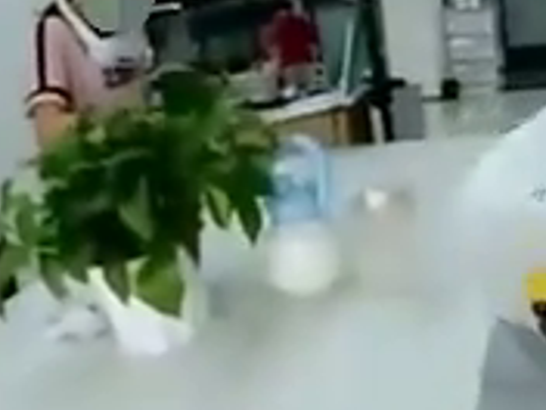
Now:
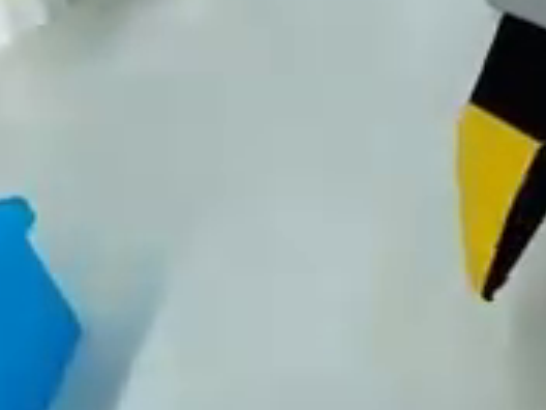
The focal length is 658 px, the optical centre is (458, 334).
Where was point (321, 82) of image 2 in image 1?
out of view
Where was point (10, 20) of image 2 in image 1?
[165, 333]
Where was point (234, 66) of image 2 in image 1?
out of view
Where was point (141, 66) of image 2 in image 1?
out of view
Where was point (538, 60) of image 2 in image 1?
out of view
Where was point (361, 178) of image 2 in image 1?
out of view
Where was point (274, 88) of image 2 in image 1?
out of view
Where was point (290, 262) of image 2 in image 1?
out of view
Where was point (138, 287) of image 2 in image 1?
out of view
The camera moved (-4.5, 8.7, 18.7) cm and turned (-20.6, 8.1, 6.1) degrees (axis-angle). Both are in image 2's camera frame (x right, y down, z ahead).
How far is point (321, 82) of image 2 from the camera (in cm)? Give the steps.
Same point in image 1: out of view, so can't triangulate
Estimated depth: about 29.3 cm
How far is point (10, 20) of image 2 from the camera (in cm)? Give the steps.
Same point in image 1: (165, 333)
Lens distortion: too large to triangulate
Estimated depth: about 47.1 cm
